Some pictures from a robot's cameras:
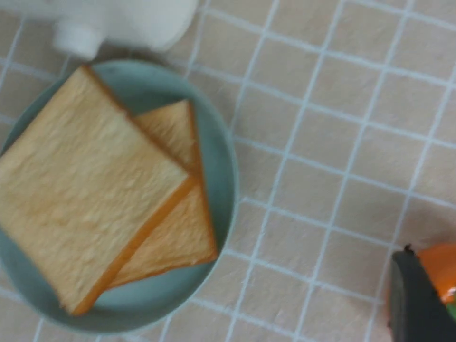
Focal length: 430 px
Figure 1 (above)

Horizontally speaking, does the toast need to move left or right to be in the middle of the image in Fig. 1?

Right

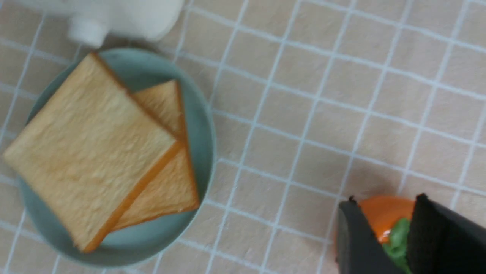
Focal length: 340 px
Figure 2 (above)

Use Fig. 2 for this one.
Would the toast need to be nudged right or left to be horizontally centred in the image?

Right

